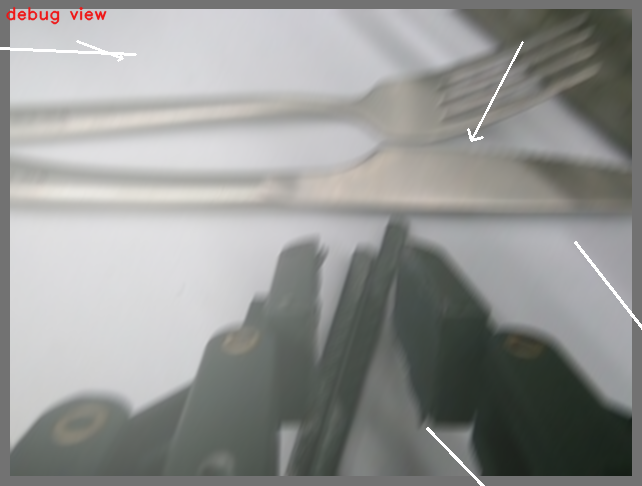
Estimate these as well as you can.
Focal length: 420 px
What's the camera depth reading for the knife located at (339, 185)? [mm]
123 millimeters
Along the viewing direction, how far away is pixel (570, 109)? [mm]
133 millimeters
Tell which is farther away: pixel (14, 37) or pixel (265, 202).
Pixel (14, 37)
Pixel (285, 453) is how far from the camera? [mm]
88 millimeters
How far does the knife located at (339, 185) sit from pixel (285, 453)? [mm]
72 millimeters
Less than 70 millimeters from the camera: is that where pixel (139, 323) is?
No
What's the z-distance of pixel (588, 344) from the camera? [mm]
110 millimeters
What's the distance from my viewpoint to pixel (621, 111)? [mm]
119 millimeters
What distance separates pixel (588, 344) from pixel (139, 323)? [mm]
120 millimeters
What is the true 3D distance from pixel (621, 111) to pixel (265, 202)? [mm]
104 millimeters
